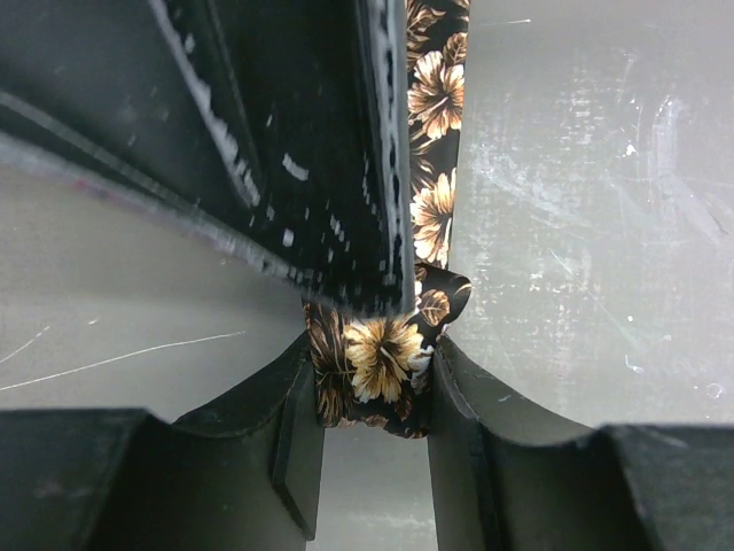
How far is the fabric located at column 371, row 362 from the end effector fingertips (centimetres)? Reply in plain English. The separation between the fingertips and the fabric located at column 371, row 362 measures 4.1 cm.
